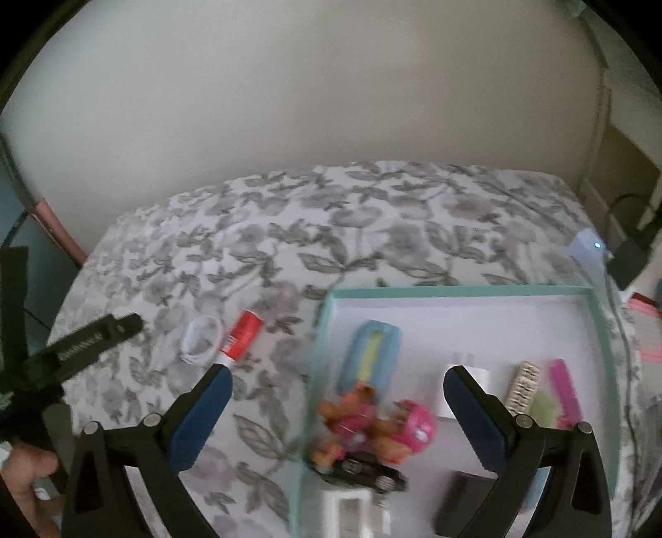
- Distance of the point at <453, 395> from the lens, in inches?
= 3.6
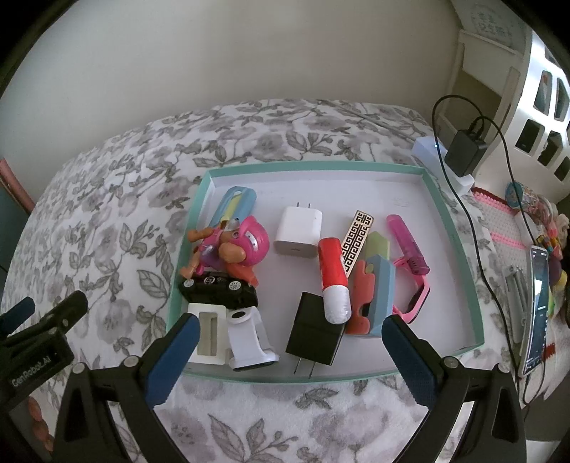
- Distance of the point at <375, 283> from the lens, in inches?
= 6.5
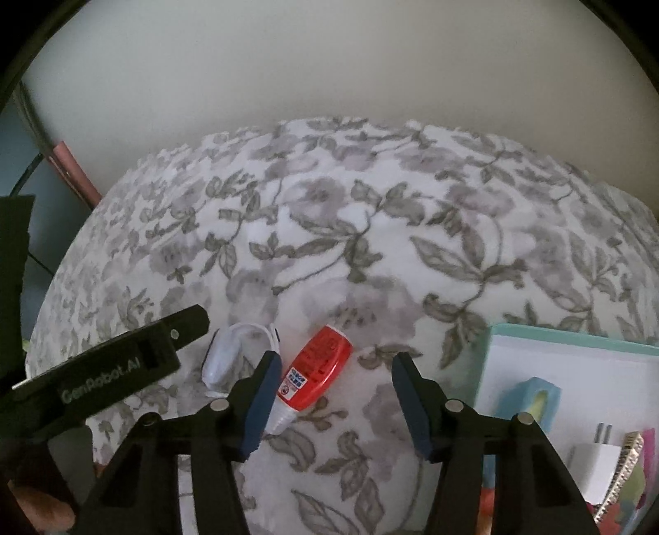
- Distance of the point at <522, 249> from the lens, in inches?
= 6.3
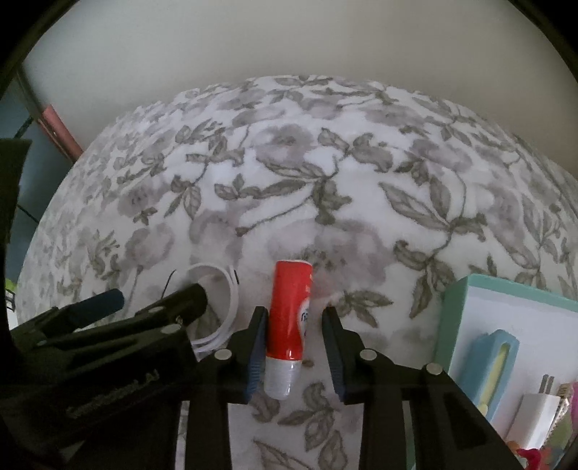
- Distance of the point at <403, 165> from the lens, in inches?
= 6.1
